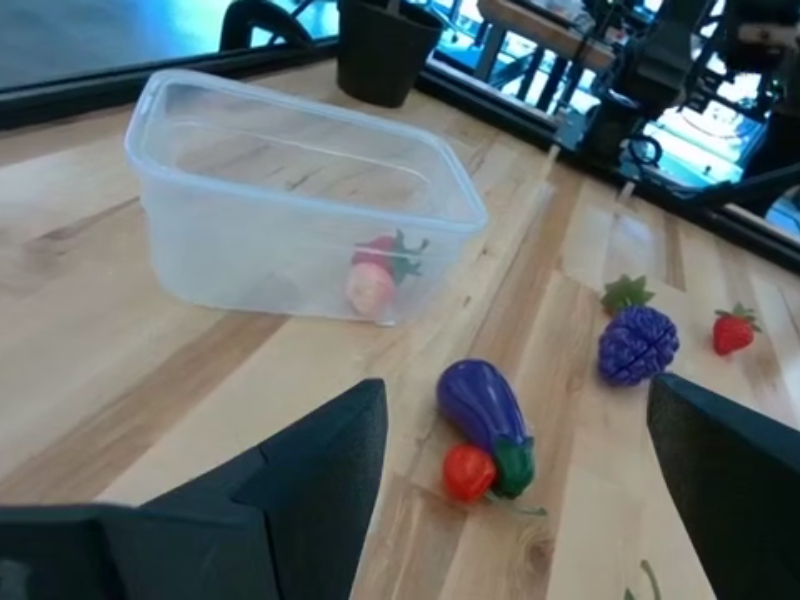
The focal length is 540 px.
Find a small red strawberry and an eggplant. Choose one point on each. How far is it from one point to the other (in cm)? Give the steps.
Small red strawberry: pixel (735, 325), depth ≈ 45.4 cm
Eggplant: pixel (477, 399), depth ≈ 27.4 cm
Offset across the image ≈ 22.5 cm
Depth offset = 45.4 − 27.4 = 18.0 cm
Distance = √(offset across the image² + depth offset²) = √(22.5² + 18.0²) = 28.8 cm
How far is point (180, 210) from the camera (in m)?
0.233
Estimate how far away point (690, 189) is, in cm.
74.5
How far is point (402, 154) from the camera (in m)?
0.362
